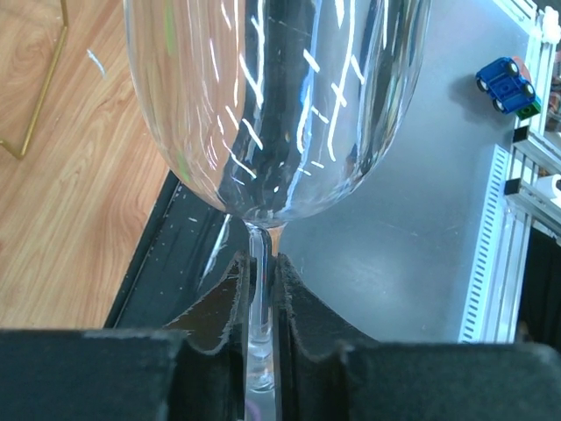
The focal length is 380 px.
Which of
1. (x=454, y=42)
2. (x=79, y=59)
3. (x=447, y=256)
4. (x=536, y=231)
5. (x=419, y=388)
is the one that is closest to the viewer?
(x=419, y=388)

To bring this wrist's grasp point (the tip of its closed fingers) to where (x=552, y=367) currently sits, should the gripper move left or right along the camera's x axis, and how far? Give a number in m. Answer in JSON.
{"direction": "right", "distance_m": 0.031}

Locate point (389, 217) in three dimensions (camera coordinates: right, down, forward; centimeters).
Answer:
(15.3, 0.9, 54.1)

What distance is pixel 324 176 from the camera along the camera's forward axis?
8.1cm

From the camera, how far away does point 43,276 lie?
13.41 inches

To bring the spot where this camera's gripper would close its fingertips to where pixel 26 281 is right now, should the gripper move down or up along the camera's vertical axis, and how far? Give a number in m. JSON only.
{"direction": "down", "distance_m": 0.046}

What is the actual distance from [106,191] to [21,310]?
0.432ft

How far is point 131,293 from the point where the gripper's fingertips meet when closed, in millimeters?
274

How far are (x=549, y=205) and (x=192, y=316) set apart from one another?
2.552 feet

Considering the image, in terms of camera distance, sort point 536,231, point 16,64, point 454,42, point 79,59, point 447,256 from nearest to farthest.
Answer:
point 16,64 → point 79,59 → point 447,256 → point 454,42 → point 536,231

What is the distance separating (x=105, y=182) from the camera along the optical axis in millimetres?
377

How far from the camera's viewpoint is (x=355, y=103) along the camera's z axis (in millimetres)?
76

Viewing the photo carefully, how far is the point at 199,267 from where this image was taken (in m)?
0.41

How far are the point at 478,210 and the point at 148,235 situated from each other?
0.52 metres

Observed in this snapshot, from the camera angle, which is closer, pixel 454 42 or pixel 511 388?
pixel 511 388

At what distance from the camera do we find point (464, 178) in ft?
2.06

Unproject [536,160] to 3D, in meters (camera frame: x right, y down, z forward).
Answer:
(0.477, -0.094, 0.722)

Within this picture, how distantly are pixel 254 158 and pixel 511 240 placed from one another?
714 mm

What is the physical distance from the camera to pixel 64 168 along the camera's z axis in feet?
1.18

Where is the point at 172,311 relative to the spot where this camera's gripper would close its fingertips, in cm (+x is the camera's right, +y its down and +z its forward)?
(-10.5, 8.6, 23.9)

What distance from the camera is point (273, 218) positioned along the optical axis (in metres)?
0.09

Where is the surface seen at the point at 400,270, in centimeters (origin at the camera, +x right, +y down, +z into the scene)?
(16.8, 8.5, 53.9)

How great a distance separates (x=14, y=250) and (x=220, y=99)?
13.90 inches

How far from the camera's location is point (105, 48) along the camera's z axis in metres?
0.39

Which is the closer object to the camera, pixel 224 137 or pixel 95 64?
pixel 224 137

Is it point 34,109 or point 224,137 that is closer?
point 224,137

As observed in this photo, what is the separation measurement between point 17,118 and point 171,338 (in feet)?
1.33
